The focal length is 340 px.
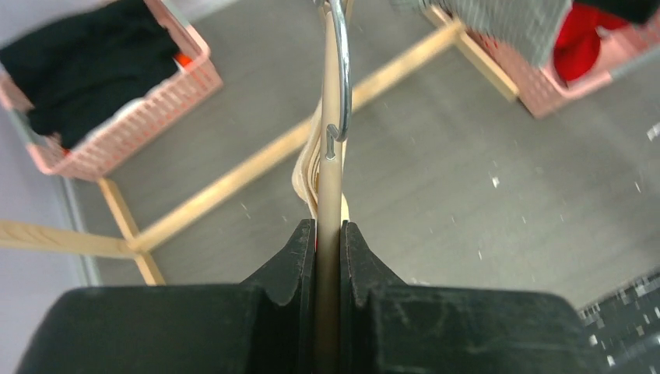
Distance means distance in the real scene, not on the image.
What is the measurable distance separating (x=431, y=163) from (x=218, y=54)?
1.353 ft

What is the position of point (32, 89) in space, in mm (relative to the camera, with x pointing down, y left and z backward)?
(-155, 463, -518)

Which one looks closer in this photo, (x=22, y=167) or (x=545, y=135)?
(x=545, y=135)

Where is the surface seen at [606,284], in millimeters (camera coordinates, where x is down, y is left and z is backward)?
(124, -358, -430)

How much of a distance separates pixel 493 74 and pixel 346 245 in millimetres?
505

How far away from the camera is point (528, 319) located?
0.107 feet

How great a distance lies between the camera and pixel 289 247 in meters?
0.108

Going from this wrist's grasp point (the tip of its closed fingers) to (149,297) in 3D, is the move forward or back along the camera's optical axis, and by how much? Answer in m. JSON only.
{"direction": "back", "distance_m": 0.116}

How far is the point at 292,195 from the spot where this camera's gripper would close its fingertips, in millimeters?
363

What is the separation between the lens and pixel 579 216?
1.493 feet

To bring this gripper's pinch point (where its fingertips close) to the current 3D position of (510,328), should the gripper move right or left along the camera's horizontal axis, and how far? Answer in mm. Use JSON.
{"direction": "right", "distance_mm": 20}

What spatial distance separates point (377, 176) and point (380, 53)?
21.4 centimetres

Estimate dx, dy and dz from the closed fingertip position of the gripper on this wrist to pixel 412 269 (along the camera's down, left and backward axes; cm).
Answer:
(9.3, -11.6, -31.2)

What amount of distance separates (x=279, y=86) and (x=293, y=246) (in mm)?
497

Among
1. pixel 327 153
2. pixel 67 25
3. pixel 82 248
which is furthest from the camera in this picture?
pixel 67 25

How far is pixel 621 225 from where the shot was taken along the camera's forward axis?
17.57 inches

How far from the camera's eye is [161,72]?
0.520 m

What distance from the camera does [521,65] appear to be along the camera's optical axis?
46.2cm

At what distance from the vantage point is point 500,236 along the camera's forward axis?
18.11 inches

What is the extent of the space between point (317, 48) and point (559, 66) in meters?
0.377

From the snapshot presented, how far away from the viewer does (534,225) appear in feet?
1.505

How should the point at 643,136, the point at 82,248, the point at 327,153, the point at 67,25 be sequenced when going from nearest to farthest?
the point at 327,153
the point at 82,248
the point at 643,136
the point at 67,25

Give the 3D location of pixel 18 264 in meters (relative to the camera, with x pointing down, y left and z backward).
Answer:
(0.105, 0.432, -0.462)

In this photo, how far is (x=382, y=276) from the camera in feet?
0.278

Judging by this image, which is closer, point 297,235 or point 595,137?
point 297,235

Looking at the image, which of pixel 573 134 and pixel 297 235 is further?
pixel 573 134

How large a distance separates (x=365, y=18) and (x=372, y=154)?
251mm
